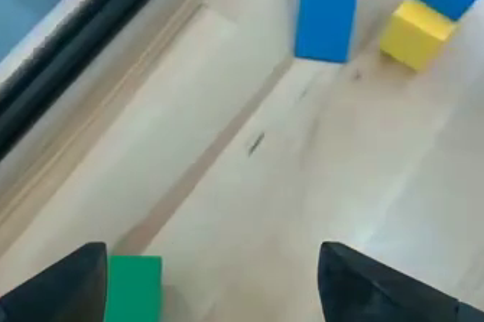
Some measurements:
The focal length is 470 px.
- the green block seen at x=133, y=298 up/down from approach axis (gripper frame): down: 6.5 cm
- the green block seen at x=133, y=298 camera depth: 21.1 cm
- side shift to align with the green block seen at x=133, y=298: left: 2.9 cm
